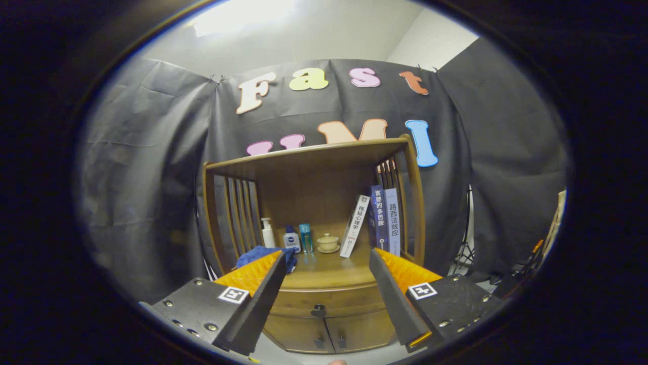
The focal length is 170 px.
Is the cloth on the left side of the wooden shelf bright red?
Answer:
No, the cloth is blue.
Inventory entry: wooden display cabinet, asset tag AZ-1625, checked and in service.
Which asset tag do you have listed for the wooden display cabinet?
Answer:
AZ-1625
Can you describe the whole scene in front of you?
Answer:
A wooden cabinet with an open shelf stands in front of black sheeting decorated with large colourful letters. On the shelf are a blue cloth, a few bottles, a small lidded pot and some books leaning to the right. My two gripper fingers, with orange inner faces and square markers, reach in from the lower left and right.
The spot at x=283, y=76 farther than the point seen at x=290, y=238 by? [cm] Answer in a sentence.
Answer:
The spot at x=283, y=76 is 19.3 centimeters farther back.
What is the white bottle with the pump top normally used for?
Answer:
Dispensing liquid, such as soap or lotion.
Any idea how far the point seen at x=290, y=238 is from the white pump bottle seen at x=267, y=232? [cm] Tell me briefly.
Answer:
Around 9.6 centimeters.
